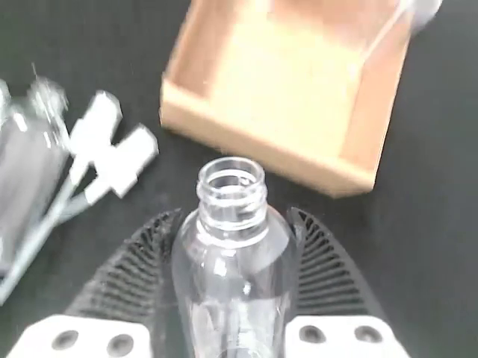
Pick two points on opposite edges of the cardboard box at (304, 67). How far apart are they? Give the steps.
Physical size: about 15.8 cm
Edge pixels: (183, 23), (394, 101)
Size in the image = sqrt((394 - 183)^2 + (101 - 23)^2) = 225 px
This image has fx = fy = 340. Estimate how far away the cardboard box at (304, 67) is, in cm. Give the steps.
Distance = focal length * physical size / size in the image = 340 * 15.8 / 225 = 23.9 cm
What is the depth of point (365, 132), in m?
0.260
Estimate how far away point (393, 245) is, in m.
0.284
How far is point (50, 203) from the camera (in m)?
0.229
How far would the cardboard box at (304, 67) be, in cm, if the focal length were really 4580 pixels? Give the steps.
Distance = focal length * physical size / size in the image = 4580 * 15.8 / 225 = 321.6 cm
